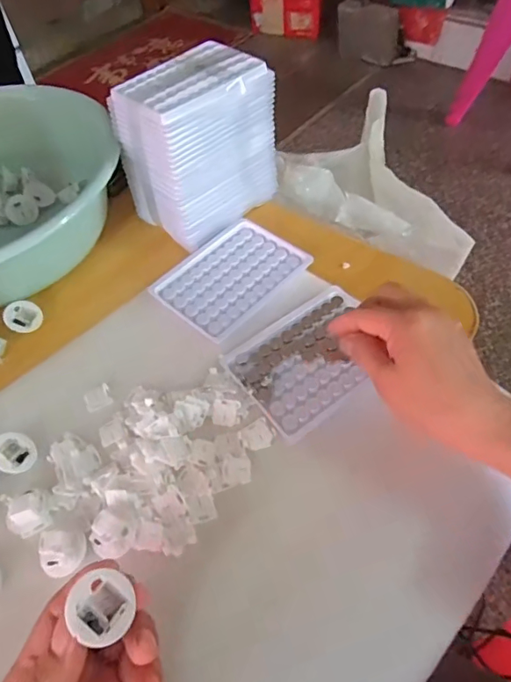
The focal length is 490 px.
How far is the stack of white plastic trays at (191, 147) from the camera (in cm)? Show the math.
Opposite edges: (192, 48), (191, 252)
True size ≈ 20.5 cm
Size in the image = √((192 - 191)² + (252 - 48)²) = 204 px
Distance = focal length × true size / size in the image = 490 × 20.5 / 204 = 49.2 cm
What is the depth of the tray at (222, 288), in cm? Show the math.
Opposite edges: (183, 318), (277, 236)
True size ≈ 11.9 cm
Size in the image = √((277 - 183)² + (318 - 236)²) = 125 px
Distance = focal length × true size / size in the image = 490 × 11.9 / 125 = 46.6 cm
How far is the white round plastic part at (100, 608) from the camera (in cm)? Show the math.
Opposite edges: (100, 567), (100, 649)
True size ≈ 4.1 cm
Size in the image = 649 - 567 = 82 px
Distance = focal length × true size / size in the image = 490 × 4.1 / 82 = 24.5 cm
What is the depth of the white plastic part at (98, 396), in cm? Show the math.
Opposite edges: (85, 404), (110, 392)
True size ≈ 2.3 cm
Size in the image = √((110 - 85)² + (404 - 392)²) = 28 px
Distance = focal length × true size / size in the image = 490 × 2.3 / 28 = 40.2 cm
